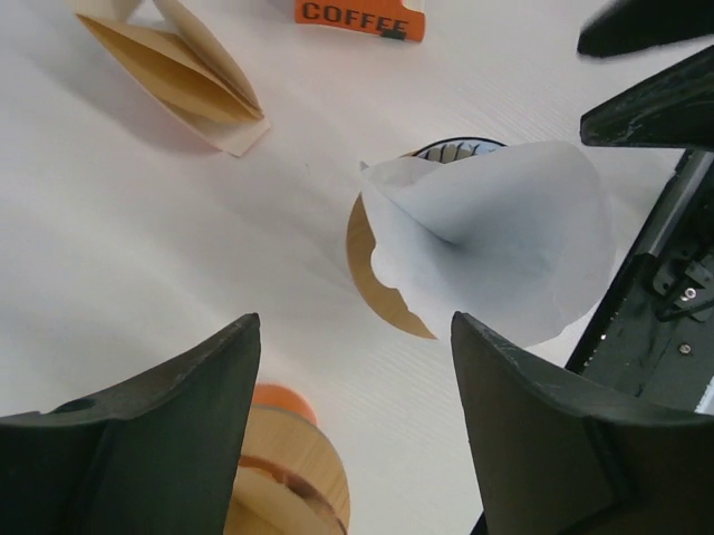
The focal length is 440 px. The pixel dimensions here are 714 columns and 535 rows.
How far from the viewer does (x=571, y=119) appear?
44.0 cm

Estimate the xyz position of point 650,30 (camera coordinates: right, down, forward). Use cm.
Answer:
(8.8, -7.3, 13.1)

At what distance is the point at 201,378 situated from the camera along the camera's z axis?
95 millimetres

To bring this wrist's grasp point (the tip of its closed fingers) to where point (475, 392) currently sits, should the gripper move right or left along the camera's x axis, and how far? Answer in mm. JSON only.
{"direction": "right", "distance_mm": 34}

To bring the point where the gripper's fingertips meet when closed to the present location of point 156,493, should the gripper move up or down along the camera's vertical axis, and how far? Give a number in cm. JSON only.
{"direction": "down", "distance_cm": 2.1}

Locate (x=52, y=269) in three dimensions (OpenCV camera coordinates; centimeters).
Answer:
(-27.5, -0.2, 38.6)

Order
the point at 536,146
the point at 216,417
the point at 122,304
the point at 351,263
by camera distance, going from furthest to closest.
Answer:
1. the point at 122,304
2. the point at 351,263
3. the point at 536,146
4. the point at 216,417

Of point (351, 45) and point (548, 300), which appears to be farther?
point (351, 45)

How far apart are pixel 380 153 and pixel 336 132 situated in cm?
4.7

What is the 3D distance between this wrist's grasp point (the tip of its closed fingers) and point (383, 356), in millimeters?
266

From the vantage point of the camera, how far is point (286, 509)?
204 mm

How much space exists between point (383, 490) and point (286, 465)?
0.181 m

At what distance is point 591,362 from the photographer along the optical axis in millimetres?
424

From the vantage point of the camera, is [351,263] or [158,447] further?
[351,263]

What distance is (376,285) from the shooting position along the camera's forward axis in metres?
0.265

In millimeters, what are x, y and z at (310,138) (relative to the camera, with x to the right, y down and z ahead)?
(-48, -126, 415)

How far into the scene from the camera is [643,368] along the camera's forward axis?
42.6cm

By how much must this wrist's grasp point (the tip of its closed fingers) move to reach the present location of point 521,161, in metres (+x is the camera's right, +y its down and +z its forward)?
(0.073, -0.067, 0.044)

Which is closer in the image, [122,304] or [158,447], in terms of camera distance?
[158,447]

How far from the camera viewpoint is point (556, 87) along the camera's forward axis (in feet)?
1.448

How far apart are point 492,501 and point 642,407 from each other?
5.2 cm

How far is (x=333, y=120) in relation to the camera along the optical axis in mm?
418

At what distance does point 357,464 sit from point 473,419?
1.008ft

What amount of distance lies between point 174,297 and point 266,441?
0.635ft

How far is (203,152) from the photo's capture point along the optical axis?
1.330 feet

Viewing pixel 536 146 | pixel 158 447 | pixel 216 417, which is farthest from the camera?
pixel 536 146
